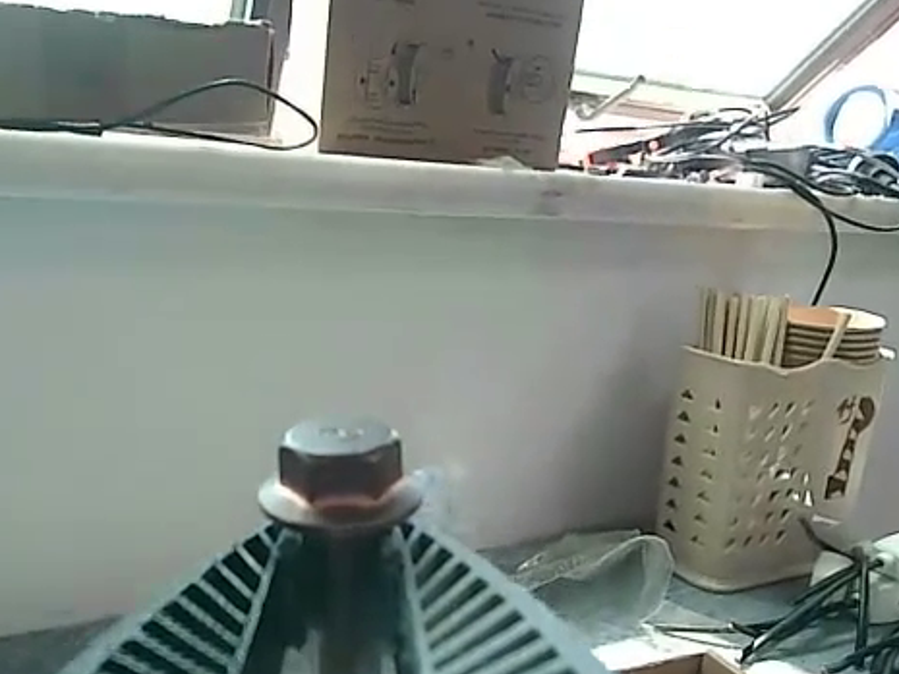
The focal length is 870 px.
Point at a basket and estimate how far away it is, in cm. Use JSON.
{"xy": [768, 437], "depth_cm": 57.8}
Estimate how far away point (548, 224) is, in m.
0.571
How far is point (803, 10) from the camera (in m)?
1.245
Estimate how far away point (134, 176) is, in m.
0.420
